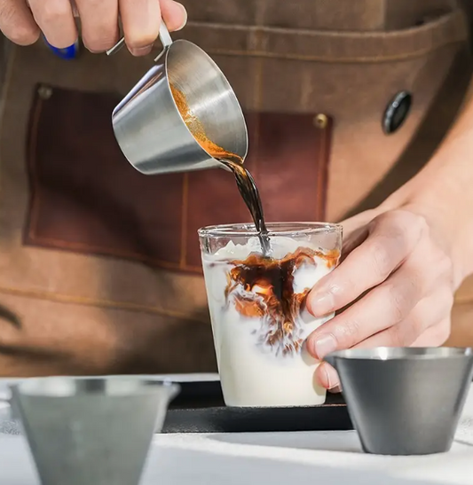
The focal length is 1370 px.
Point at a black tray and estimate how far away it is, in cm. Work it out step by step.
Position in the image: (230, 419)
Endpoints: (169, 410), (350, 421)
Span in pixels = sqrt((350 - 169)^2 + (421 - 410)^2) = 181 px
Physical span ≈ 8.4 cm
Depth = focal length * physical span / span in pixels = 1370 * 8.4 / 181 = 63.6 cm
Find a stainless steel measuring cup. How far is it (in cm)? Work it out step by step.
Position in the image: (164, 121)
Endpoints: (150, 174), (201, 50)
Span in pixels = sqrt((201 - 150)^2 + (174 - 50)^2) = 134 px
Physical span ≈ 6.8 cm
Depth = focal length * physical span / span in pixels = 1370 * 6.8 / 134 = 69.5 cm
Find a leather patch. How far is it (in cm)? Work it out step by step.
Position in the image: (157, 203)
Endpoints: (32, 184), (325, 182)
Span in pixels = sqrt((325 - 32)^2 + (184 - 182)^2) = 293 px
Physical span ≈ 18.4 cm
Depth = focal length * physical span / span in pixels = 1370 * 18.4 / 293 = 86.0 cm
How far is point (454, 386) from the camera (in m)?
0.57
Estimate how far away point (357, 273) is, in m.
0.68
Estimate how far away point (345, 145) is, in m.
0.86
